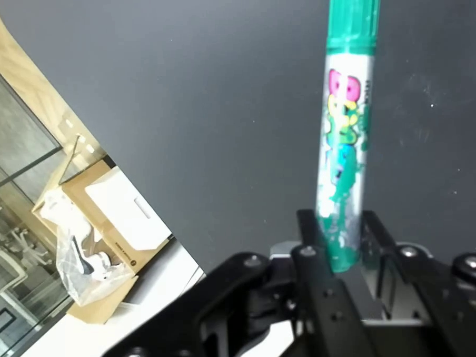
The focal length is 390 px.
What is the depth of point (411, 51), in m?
0.306
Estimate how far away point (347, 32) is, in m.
0.139
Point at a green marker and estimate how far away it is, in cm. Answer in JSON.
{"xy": [344, 131], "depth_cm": 14.8}
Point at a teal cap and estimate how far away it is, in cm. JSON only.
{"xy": [353, 23], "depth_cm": 13.8}
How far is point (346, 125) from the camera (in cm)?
14.8
